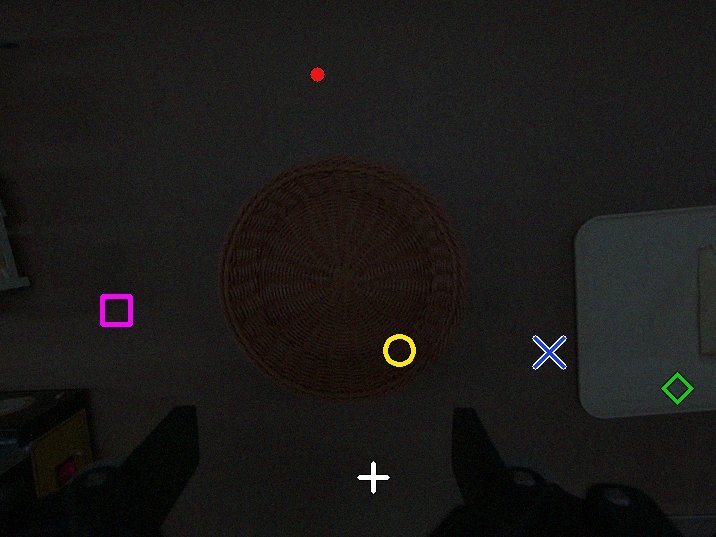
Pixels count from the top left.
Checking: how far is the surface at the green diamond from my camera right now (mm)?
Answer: Roughly 564 mm
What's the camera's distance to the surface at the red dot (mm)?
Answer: Roughly 533 mm
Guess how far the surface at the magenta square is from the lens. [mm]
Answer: Roughly 580 mm
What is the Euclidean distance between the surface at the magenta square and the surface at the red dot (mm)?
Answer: Roughly 405 mm
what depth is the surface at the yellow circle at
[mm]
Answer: Roughly 547 mm
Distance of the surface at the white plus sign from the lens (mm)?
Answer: Roughly 596 mm
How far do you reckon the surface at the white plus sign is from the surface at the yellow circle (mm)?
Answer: Roughly 193 mm
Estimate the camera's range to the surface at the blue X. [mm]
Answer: Roughly 567 mm
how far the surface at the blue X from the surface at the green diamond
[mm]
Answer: Roughly 173 mm
